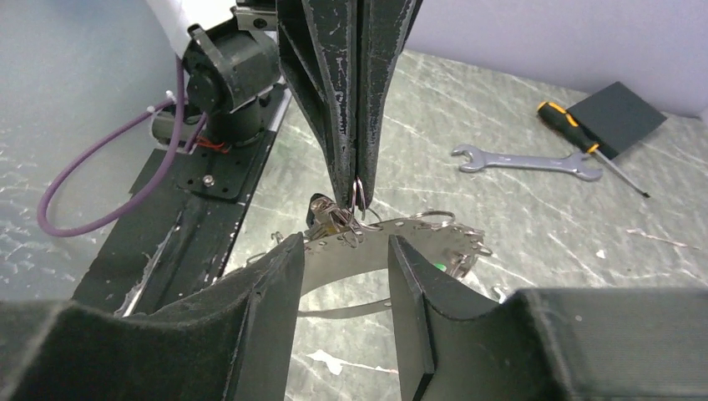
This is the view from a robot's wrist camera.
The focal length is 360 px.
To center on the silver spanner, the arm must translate right.
